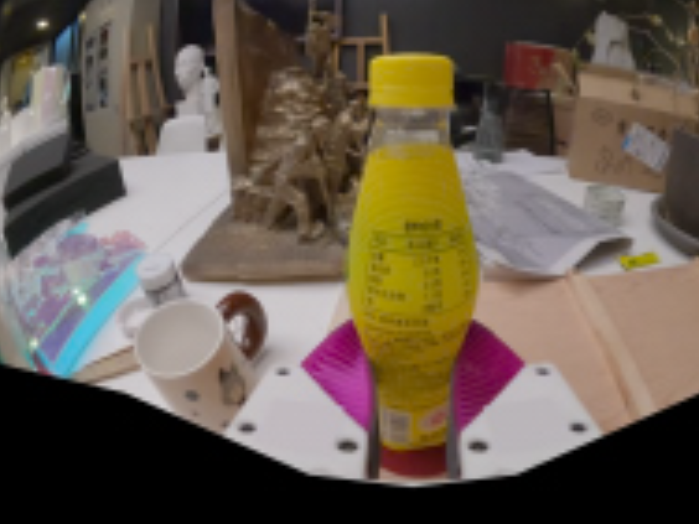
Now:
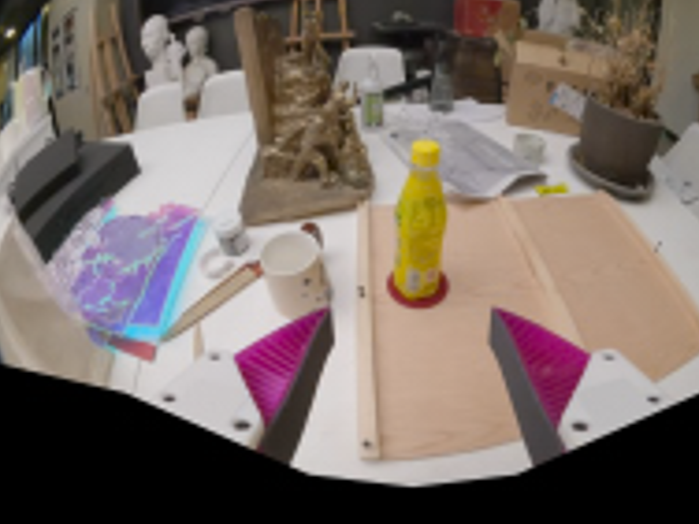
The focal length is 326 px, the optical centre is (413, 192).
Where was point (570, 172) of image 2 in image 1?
[656, 235]
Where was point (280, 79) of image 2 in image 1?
[272, 94]
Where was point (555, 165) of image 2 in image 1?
[637, 226]
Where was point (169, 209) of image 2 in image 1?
[119, 239]
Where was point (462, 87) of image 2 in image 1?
[514, 142]
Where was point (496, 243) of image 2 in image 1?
[568, 352]
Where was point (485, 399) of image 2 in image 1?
out of view
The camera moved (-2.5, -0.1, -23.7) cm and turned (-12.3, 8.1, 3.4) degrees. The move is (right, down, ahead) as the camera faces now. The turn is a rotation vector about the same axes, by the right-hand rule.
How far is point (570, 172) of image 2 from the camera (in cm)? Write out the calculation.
In image 1: (656, 235)
Lens distortion: too large to triangulate
Depth ≈ 77.8 cm
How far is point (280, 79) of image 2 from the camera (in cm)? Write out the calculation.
In image 1: (272, 94)
Lens distortion: too large to triangulate
Depth ≈ 65.8 cm
